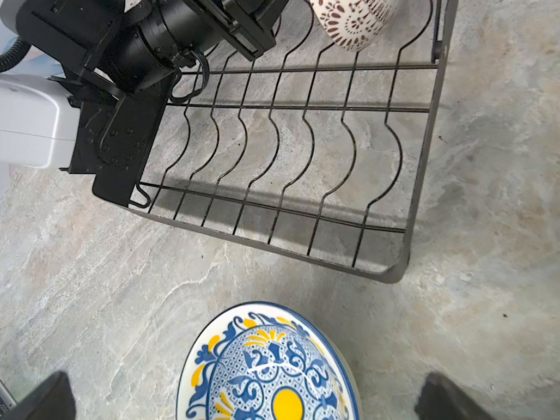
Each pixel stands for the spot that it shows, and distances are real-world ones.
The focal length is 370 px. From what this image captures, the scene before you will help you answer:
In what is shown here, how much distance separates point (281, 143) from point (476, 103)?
16.6 cm

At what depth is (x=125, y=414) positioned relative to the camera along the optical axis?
1.168 ft

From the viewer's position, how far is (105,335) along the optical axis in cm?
39.0

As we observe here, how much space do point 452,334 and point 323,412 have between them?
102 millimetres

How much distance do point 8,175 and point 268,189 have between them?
20.41 inches

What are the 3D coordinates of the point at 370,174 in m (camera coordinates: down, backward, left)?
(-0.029, -0.315, -0.075)

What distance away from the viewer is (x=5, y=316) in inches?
18.36

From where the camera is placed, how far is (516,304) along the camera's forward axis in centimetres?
25.9

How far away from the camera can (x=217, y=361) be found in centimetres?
27.0

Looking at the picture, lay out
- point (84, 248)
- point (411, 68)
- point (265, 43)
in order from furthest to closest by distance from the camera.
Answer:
point (84, 248) > point (411, 68) > point (265, 43)

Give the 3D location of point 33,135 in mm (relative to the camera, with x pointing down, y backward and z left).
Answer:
(-51, -252, 182)

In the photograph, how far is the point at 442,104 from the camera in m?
0.308

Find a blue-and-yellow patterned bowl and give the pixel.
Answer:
[271,412]

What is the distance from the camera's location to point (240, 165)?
0.372 meters

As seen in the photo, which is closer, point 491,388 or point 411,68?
point 491,388

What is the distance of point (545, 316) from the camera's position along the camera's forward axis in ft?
0.829

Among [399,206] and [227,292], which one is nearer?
[399,206]

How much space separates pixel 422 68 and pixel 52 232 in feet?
1.571
